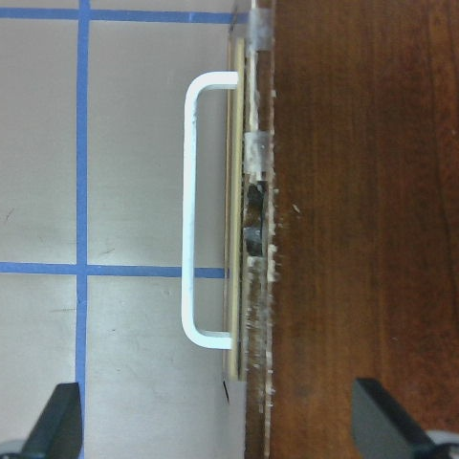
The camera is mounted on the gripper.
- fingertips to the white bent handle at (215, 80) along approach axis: 120mm.
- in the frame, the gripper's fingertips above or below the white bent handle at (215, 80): Below.
